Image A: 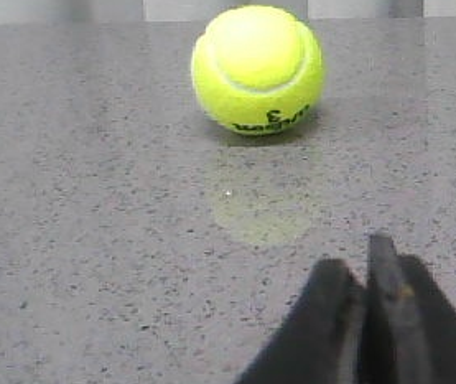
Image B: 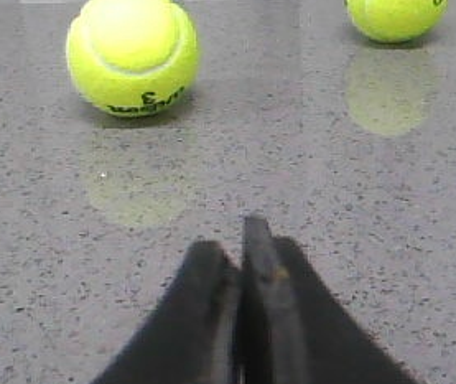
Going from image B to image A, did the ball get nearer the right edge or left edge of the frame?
Right edge.
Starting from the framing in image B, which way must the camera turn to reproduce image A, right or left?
Left.
